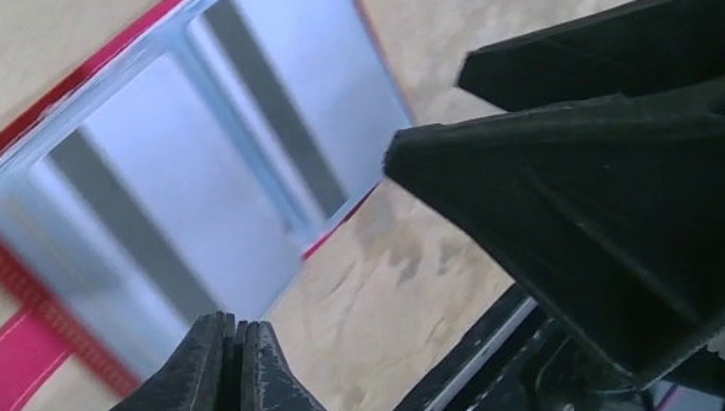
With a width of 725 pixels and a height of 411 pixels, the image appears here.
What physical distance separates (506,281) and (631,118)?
8.44 inches

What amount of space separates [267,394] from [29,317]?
4.19 inches

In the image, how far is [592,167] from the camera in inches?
5.76

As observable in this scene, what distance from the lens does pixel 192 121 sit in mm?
183

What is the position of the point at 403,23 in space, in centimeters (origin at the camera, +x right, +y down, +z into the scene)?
(1.6, -7.4, 26.2)

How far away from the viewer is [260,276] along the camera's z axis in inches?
8.26

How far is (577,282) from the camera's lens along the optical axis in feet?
0.520

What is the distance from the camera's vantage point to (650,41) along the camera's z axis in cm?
18.2

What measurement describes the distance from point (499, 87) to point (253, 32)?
8.0cm

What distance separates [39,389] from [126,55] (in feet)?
0.331

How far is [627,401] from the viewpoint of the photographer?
0.423 m

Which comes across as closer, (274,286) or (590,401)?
(274,286)

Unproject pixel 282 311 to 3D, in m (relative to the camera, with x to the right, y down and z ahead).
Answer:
(-0.031, 0.040, 0.234)

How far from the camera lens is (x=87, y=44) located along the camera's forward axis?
171 millimetres

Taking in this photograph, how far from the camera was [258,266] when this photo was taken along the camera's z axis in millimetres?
208

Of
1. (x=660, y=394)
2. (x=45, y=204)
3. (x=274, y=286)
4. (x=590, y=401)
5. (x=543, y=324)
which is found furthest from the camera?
(x=660, y=394)

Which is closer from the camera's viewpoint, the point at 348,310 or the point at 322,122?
the point at 322,122

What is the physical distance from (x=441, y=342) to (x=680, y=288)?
0.560ft

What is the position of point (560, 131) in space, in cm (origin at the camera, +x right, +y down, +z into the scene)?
(4.2, -1.6, 14.5)

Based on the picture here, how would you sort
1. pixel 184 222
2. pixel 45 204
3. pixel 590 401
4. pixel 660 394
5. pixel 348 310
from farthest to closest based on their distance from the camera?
pixel 660 394 → pixel 590 401 → pixel 348 310 → pixel 184 222 → pixel 45 204

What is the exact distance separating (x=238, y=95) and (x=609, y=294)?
119mm

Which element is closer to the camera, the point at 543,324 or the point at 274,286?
the point at 274,286

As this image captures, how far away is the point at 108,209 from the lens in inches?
6.51
